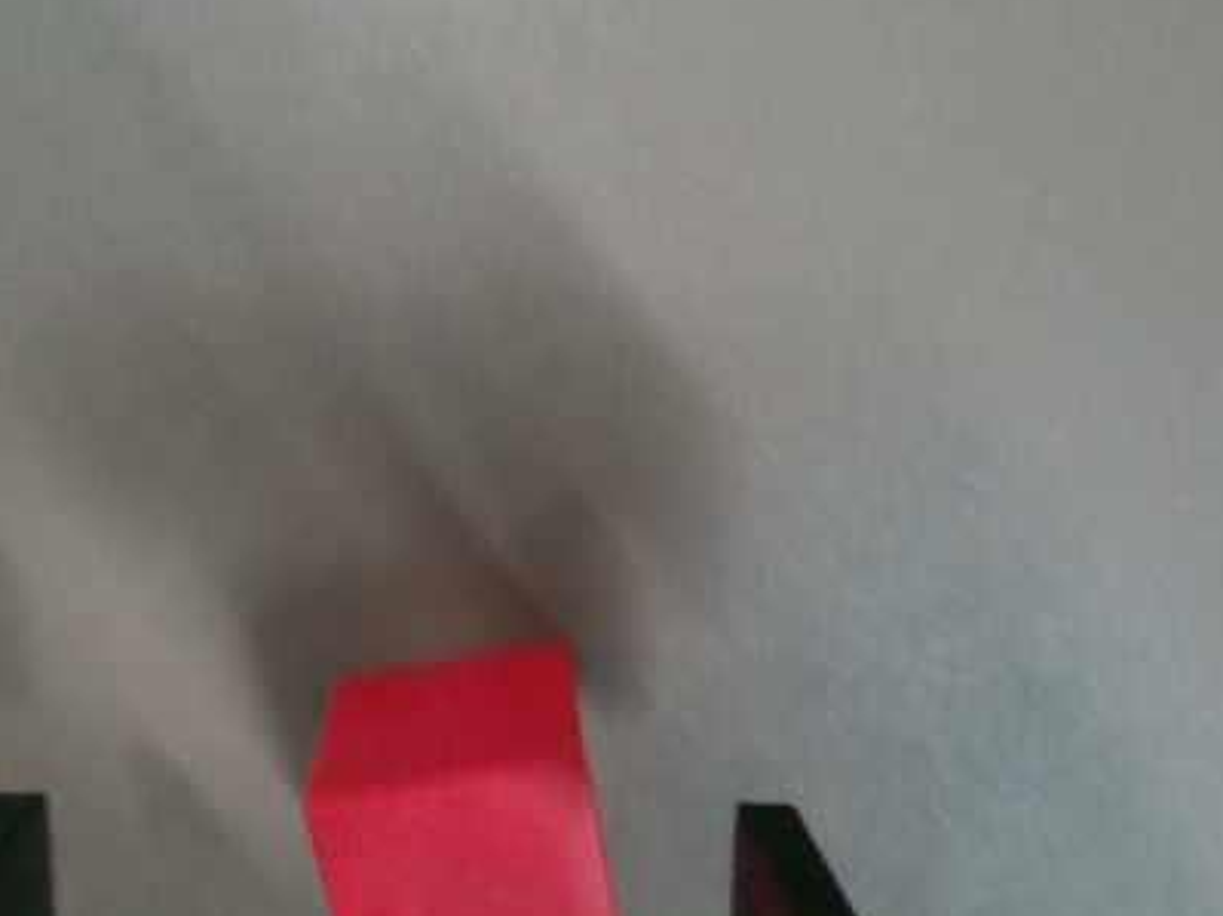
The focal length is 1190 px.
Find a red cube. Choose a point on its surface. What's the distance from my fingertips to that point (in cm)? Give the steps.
Where the fingertips would meet: pixel (394, 878), depth: about 16.4 cm
Red cube: pixel (449, 801), depth: about 14.2 cm
Ahead = object depth - fingertip depth = 14.2 - 16.4 = -2.2 cm
Right of the fingertips: about 0.8 cm
Down from the fingertips: about -1.8 cm
Distance = sqrt(ahead^2 + right^2 + down^2) = sqrt((-2.2)^2 + 0.8^2 + (-1.8)^2) = 3.0 cm
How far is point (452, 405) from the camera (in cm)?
16.7
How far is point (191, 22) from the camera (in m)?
0.157
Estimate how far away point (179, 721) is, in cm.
17.9
